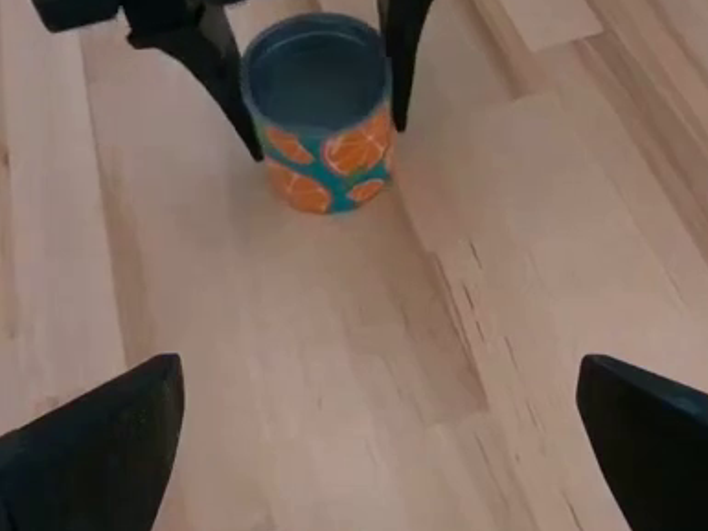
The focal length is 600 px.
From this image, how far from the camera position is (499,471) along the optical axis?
227mm

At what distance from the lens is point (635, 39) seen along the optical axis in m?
0.315

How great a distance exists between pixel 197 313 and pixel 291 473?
81 millimetres

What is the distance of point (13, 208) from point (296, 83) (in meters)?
0.161

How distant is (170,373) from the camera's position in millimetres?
96

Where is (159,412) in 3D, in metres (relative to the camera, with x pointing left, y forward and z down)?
(0.030, 0.091, 0.023)

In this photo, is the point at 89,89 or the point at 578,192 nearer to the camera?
the point at 578,192

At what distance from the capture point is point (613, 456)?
0.318ft

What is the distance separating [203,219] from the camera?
0.283 m

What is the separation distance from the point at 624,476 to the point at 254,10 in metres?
0.322

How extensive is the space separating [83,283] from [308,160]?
0.121m

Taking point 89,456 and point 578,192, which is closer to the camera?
point 89,456

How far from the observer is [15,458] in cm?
6.5

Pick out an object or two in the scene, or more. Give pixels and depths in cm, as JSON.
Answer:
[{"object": "orange-and-teal labelled can", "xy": [324, 118], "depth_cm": 24.0}]

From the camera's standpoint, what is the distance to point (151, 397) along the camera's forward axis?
89 mm

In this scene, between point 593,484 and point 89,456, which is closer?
point 89,456

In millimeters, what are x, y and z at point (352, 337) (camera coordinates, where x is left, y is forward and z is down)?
(1, 253, 30)

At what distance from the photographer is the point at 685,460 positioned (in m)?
0.081
